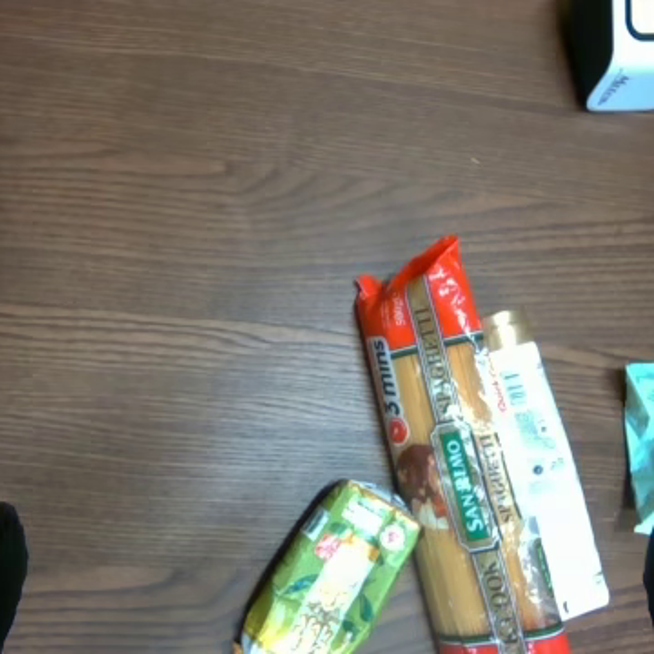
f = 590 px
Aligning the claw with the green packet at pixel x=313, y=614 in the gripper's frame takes 0.6 cm to the left and 23.4 cm down.
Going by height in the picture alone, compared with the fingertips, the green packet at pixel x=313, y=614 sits lower.
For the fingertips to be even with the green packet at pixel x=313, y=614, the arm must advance 16.8 cm.
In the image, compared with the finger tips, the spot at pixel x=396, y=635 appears lower.
